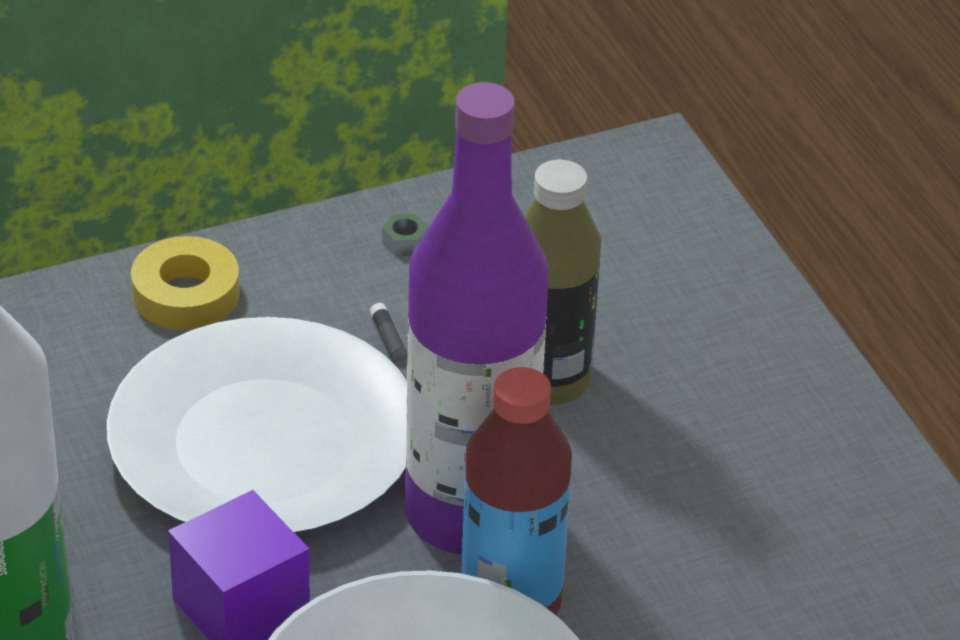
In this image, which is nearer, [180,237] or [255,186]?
[180,237]

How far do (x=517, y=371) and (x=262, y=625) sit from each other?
209 millimetres

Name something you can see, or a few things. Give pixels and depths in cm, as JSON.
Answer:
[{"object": "battery", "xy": [388, 332], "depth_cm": 180.8}, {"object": "bottle", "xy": [568, 275], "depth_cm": 171.0}]

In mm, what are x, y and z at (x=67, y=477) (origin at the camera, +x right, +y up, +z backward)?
(-243, -93, -1722)

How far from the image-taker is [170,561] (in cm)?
163.2

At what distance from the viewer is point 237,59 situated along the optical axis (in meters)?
2.222

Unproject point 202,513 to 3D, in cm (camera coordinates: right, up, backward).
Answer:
(-15.9, -11.1, -168.2)

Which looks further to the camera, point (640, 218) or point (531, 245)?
point (640, 218)

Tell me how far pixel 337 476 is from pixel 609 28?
1791 millimetres

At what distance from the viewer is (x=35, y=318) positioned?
5.983 ft

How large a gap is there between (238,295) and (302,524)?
219 mm

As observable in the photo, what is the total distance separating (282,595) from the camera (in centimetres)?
161.8

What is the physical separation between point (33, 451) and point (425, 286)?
9.45 inches

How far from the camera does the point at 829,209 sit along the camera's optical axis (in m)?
3.208

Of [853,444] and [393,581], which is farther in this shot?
[853,444]

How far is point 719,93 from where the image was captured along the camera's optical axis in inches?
132.15

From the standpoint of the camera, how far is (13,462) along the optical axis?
144.2cm

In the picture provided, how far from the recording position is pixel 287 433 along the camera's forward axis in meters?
1.749
